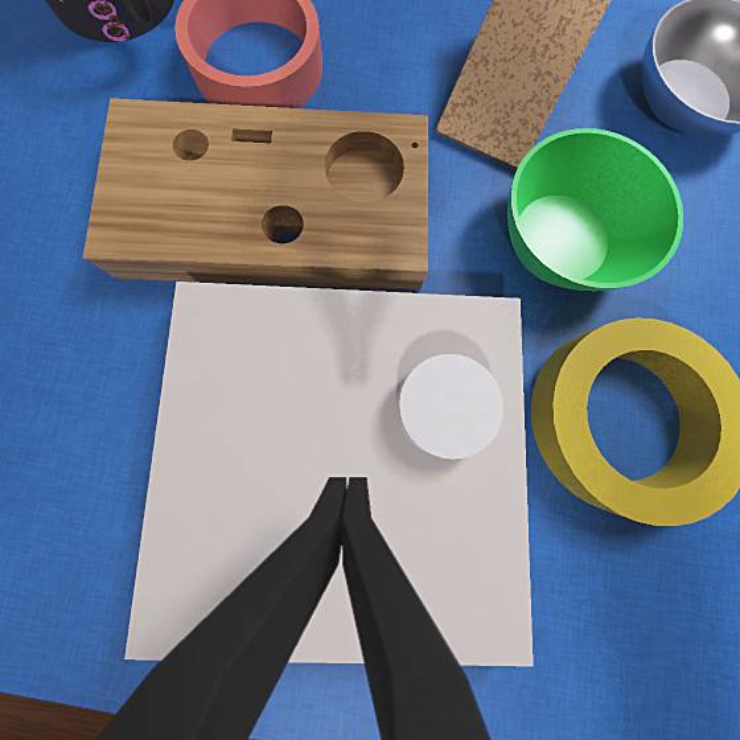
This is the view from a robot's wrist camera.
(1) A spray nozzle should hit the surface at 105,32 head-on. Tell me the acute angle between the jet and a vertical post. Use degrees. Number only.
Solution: 88
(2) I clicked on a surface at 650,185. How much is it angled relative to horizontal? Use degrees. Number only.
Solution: 72
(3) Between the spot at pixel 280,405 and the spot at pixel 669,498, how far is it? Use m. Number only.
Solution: 0.213
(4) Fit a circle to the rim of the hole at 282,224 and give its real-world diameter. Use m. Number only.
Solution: 0.024
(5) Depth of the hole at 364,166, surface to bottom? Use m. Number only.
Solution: 0.013
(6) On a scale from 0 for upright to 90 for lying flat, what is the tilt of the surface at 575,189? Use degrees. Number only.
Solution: 33
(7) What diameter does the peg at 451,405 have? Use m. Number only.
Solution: 0.052
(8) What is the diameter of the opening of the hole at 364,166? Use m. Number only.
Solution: 0.048
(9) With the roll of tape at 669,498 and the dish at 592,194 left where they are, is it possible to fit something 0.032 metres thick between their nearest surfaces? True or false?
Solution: False.
